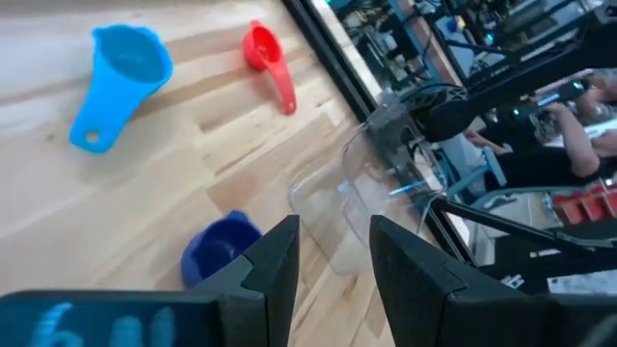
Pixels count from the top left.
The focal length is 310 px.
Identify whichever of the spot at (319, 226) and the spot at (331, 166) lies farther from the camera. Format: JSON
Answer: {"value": "spot at (331, 166)"}
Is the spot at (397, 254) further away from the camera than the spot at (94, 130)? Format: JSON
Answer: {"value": false}
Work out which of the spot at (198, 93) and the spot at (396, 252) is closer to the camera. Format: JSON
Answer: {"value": "spot at (396, 252)"}
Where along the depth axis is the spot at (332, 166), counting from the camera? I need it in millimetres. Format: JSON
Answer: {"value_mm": 504}
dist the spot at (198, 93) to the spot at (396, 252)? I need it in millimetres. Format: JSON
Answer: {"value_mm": 348}
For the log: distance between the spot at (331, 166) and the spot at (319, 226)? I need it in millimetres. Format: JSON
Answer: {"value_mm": 111}
